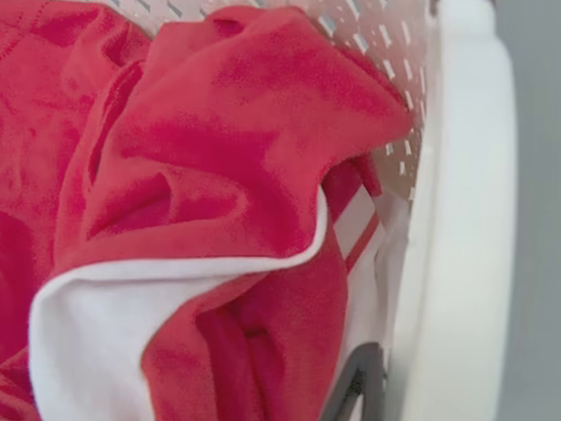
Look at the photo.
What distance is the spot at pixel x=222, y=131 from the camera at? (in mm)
~120 mm
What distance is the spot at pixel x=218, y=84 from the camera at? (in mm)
~122 mm
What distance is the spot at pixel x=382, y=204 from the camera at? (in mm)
~161 mm
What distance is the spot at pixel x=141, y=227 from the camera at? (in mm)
~124 mm
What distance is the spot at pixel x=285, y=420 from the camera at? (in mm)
~131 mm
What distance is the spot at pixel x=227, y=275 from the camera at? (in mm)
~116 mm
